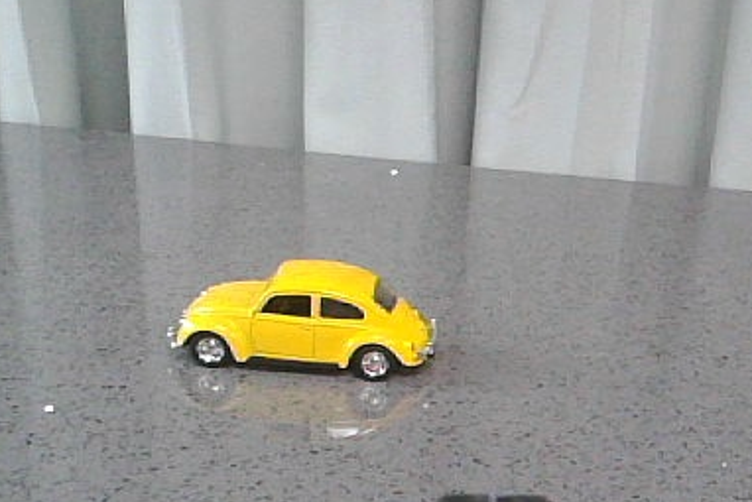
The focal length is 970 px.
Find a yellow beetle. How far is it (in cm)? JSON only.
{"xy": [325, 310], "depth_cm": 40.3}
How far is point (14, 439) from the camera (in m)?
0.348
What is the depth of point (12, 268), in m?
0.490
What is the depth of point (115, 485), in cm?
32.8
